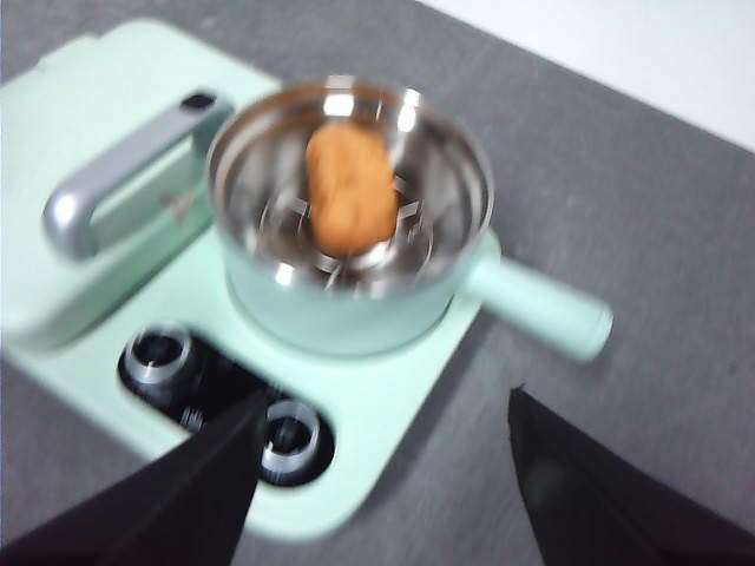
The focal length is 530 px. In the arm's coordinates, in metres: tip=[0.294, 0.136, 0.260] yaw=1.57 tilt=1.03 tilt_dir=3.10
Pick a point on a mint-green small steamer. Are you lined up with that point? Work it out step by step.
Mint-green small steamer: at (354, 313)
Where the gripper would land if it went straight down: below the picture
Gap right in the picture ≈ -0.009 m
Gap up in the picture ≈ 0.100 m
Picture right, in the arm's axes = (cos(yaw), sin(yaw)) = (cos(1.57), sin(1.57)) = (0.001, 1.000)
Picture up, in the arm's axes = (-sin(yaw), cos(yaw)) = (-1.000, 0.001)
Move = gap right × picture right + gap up × picture up = -0.009 × (0.001, 1.000) + 0.100 × (-1.000, 0.001) = (-0.100, -0.009) m
Target = tip + move = (0.294, 0.136) + (-0.100, -0.009) = (0.194, 0.127) m
Length of the move = √((-0.100)² + (-0.009)²) = 0.100 m
Lined up (within 0.02 m)? 0.100 ≥ 0.02, so no
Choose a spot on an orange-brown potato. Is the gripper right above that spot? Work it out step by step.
Orange-brown potato: at (349, 190)
Where the gripper would land if it went straight down: below the picture
Gap right in the picture ≈ -0.015 m
Gap up in the picture ≈ 0.163 m
Picture right, in the arm's axes = (cos(yaw), sin(yaw)) = (cos(1.57), sin(1.57)) = (0.001, 1.000)
Picture up, in the arm's axes = (-sin(yaw), cos(yaw)) = (-1.000, 0.001)
Move = gap right × picture right + gap up × picture up = -0.015 × (0.001, 1.000) + 0.163 × (-1.000, 0.001) = (-0.163, -0.015) m
Target = tip + move = (0.294, 0.136) + (-0.163, -0.015) = (0.131, 0.121) m
Length of the move = √((-0.163)² + (-0.015)²) = 0.164 m
Lined up (within 0.02 m)? 0.164 ≥ 0.02, so no
